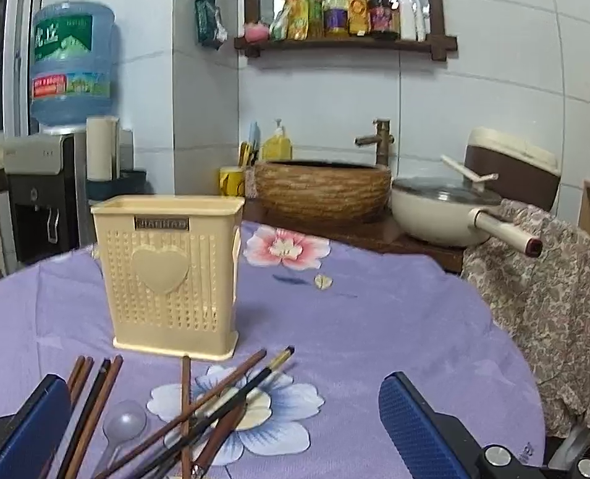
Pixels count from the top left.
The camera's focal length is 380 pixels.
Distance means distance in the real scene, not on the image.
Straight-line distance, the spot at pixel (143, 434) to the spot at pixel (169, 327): 5.0 inches.
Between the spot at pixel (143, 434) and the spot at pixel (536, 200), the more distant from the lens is the spot at pixel (536, 200).
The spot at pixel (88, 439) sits 9.1 inches from the camera.
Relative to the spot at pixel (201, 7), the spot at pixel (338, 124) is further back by 10.3 inches.
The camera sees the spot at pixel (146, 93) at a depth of 40.5 inches.
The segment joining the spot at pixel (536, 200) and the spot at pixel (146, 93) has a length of 46.1 inches.
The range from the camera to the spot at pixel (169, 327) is 14.2 inches.
